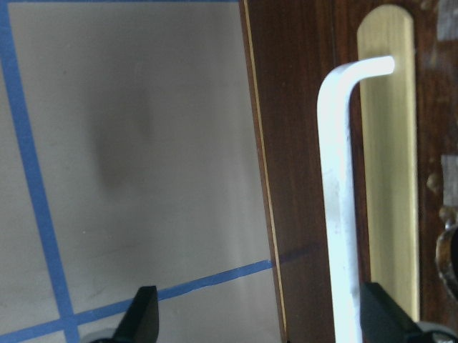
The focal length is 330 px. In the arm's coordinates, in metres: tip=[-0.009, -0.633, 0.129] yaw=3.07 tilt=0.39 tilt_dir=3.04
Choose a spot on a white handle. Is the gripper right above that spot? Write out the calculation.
White handle: pixel (339, 82)
Spot straight below the gripper: (185, 222)
Gap right in the image ~ 0.027 m
Gap up in the image ~ 0.096 m
Image right, in the arm's axes = (cos(yaw), sin(yaw)) = (cos(3.07), sin(3.07)) = (-0.997, 0.072)
Image up, in the arm's axes = (-sin(yaw), cos(yaw)) = (-0.072, -0.997)
Move = gap right * image right + gap up * image up = 0.027 * (-0.997, 0.072) + 0.096 * (-0.072, -0.997) = (-0.034, -0.094) m
New position = tip + move = (-0.009, -0.633) + (-0.034, -0.094) = (-0.043, -0.727) m
Distance to move = sqrt((-0.034)**2 + (-0.094)**2) = 0.100 m
Lined up (within 0.02 m)? 0.100 >= 0.02, so no
